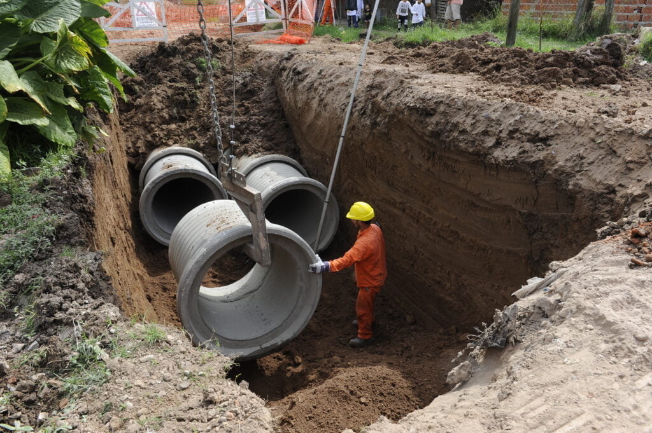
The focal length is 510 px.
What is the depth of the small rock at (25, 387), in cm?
335.9
